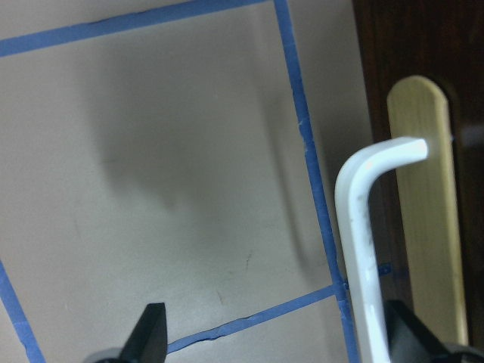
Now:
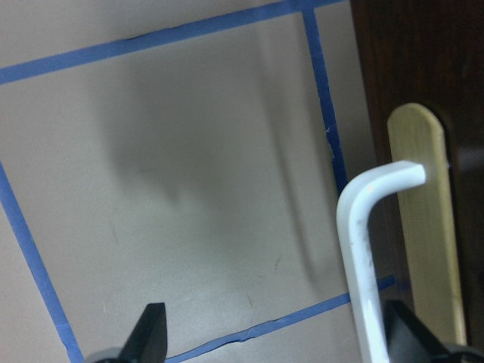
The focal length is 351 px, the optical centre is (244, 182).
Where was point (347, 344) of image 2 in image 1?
[320, 342]
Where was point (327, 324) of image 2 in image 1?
[299, 322]
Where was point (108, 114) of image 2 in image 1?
[70, 101]
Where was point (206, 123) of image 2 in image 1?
[175, 113]
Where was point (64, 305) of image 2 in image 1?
[23, 302]
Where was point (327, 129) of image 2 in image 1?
[300, 122]
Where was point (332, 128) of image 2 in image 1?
[305, 121]
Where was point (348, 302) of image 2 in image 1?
[321, 299]
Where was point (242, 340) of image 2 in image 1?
[212, 338]
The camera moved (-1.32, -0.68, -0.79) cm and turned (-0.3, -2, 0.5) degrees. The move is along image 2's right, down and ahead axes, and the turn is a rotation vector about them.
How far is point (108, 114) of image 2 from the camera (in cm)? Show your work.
Same point in image 1: (70, 101)
Lens distortion: small
Without the rotation = (70, 101) rotated by (0.3, 2, -0.5) degrees = (84, 102)
Parallax in x = 84 - 108 = -24 px
Pixels from centre = 84 - 244 = -160 px
Depth = (focal length * move right - pixels from centre * move ahead) / parallax = (351 * (-1.32) - (-160) * (-0.79)) / (-24) = (-463.32 - 126.4) / (-24) = -589.72 / (-24) = 24.6 cm
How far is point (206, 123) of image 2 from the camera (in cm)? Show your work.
Same point in image 1: (175, 113)
Lens distortion: small
Without the rotation = (175, 113) rotated by (0.3, 2, -0.5) degrees = (187, 112)
Parallax in x = 187 - 206 = -19 px
Pixels from centre = 187 - 244 = -57 px
Depth = (focal length * move right - pixels from centre * move ahead) / parallax = (351 * (-1.32) - (-57) * (-0.79)) / (-19) = (-463.32 - 45.03) / (-19) = -508.35 / (-19) = 26.8 cm
